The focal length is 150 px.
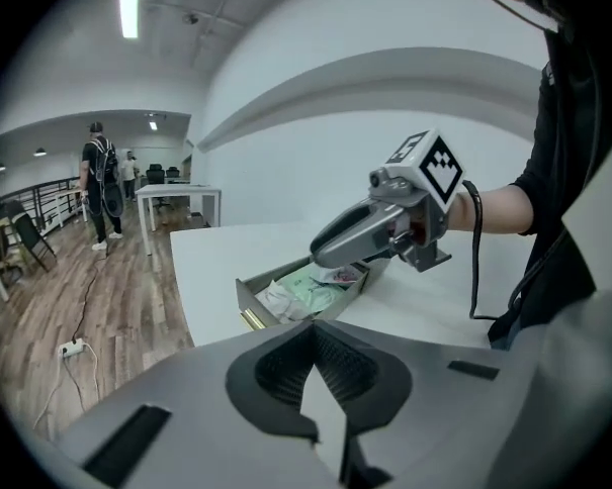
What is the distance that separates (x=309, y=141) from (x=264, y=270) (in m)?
0.759

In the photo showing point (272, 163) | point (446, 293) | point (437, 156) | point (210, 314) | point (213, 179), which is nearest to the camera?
point (437, 156)

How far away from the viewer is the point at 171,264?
4.706ft

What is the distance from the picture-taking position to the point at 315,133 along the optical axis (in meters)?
0.713

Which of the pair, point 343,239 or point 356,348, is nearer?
point 356,348

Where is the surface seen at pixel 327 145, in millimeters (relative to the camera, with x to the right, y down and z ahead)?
(102, -490, 679)

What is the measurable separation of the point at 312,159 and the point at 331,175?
0.166 m

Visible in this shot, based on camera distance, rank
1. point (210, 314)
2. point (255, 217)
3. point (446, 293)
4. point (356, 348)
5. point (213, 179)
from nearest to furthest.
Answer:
point (356, 348) < point (210, 314) < point (446, 293) < point (255, 217) < point (213, 179)

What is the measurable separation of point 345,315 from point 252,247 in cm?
30.0

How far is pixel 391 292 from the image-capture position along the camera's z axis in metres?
0.319

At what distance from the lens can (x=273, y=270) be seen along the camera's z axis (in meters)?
0.233

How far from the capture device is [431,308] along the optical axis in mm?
270

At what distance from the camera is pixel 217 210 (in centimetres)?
189.1

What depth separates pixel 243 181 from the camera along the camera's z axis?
1330mm

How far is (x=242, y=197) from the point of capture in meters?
1.383

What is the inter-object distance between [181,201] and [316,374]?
468.6 centimetres

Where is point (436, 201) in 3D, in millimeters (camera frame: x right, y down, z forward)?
(128, -43, 120)

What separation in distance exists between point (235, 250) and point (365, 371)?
387 mm

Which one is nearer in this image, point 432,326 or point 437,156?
point 437,156

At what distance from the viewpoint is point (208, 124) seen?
5.422 feet

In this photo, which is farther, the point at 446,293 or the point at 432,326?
the point at 446,293

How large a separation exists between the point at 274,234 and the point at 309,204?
359 millimetres

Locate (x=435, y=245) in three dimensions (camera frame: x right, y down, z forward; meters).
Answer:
(0.167, 0.000, 0.161)
